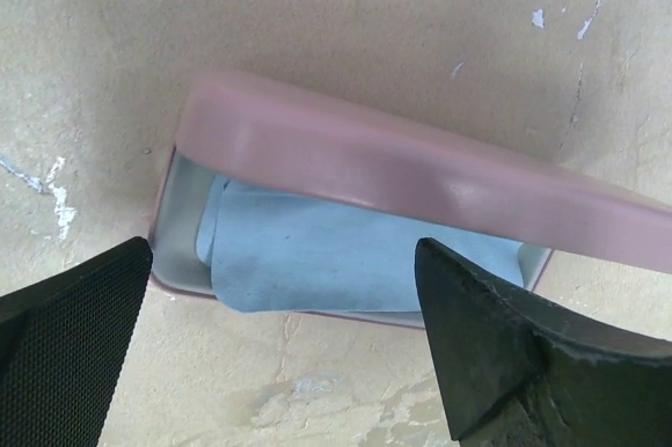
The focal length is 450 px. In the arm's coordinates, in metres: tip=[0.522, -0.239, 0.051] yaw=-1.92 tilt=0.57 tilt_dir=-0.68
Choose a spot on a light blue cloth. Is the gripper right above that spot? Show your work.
Light blue cloth: pixel (282, 250)
Spot straight below the gripper: (271, 220)
Offset right in the image ~ 0.004 m
Offset up in the image ~ -0.013 m
Image right, in the arm's axes = (cos(yaw), sin(yaw)) = (cos(-1.92), sin(-1.92)) = (-0.342, -0.940)
Image up, in the arm's axes = (-sin(yaw), cos(yaw)) = (0.940, -0.342)
Move = offset right * image right + offset up * image up = 0.004 * (-0.342, -0.940) + (-0.013) * (0.940, -0.342) = (-0.014, 0.001) m
Target = tip + move = (0.522, -0.239) + (-0.014, 0.001) = (0.508, -0.238) m
Distance to move = sqrt((-0.014)**2 + 0.001**2) = 0.014 m
Lined up (within 0.02 m)? 0.014 < 0.02, so yes
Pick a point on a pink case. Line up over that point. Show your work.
Pink case: pixel (253, 129)
Spot straight below the gripper: (271, 220)
Offset right in the image ~ -0.014 m
Offset up in the image ~ 0.051 m
Image right, in the arm's axes = (cos(yaw), sin(yaw)) = (cos(-1.92), sin(-1.92)) = (-0.342, -0.940)
Image up, in the arm's axes = (-sin(yaw), cos(yaw)) = (0.940, -0.342)
Move = offset right * image right + offset up * image up = -0.014 * (-0.342, -0.940) + 0.051 * (0.940, -0.342) = (0.053, -0.004) m
Target = tip + move = (0.522, -0.239) + (0.053, -0.004) = (0.575, -0.243) m
Distance to move = sqrt(0.053**2 + (-0.004)**2) = 0.053 m
Lined up to begin with (within 0.02 m)? 0.053 >= 0.02, so no
